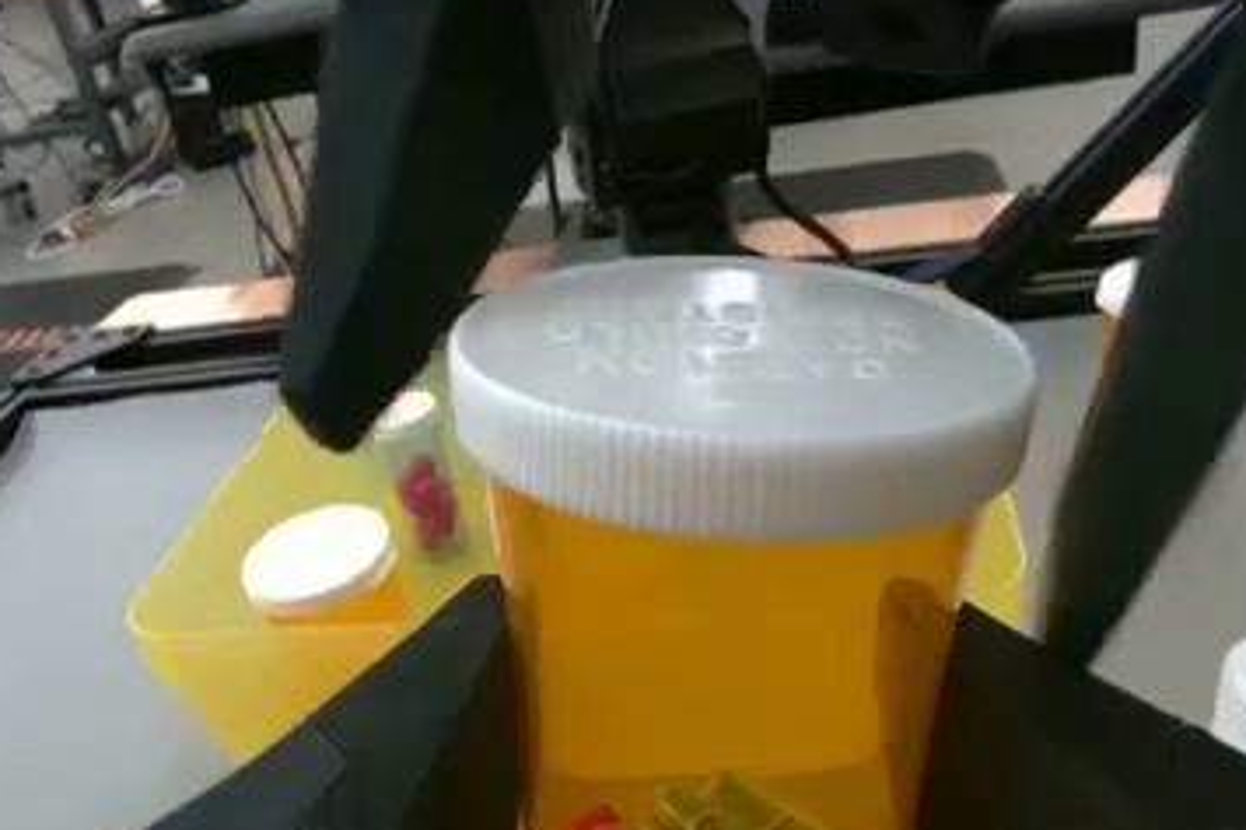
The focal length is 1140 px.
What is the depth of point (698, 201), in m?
0.534
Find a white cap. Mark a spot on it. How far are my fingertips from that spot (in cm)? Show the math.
Where the fingertips would meet: pixel (713, 630), depth ≈ 11.0 cm
White cap: pixel (694, 397), depth ≈ 7.5 cm
Forward = object depth - fingertip depth = 7.5 - 11.0 = -3.5 cm
Right of the fingertips ≈ -0.4 cm
Down from the fingertips ≈ -2.1 cm
Straight-line distance = √(forward² + right² + down²) = √((-3.5)² + (-0.4)² + (-2.1)²) = 4.1 cm
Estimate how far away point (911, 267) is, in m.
0.555
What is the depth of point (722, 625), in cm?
7.7
